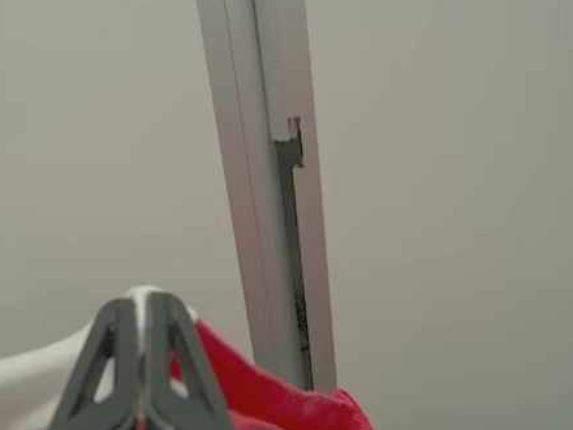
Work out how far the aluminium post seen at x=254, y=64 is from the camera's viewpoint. 0.499 m
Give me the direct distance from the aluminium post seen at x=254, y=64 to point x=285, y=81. 0.027 m
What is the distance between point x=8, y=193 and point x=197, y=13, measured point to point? 0.246 m
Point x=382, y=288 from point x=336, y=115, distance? 0.137 m
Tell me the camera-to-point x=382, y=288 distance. 0.523 m
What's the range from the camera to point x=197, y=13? 0.496 m
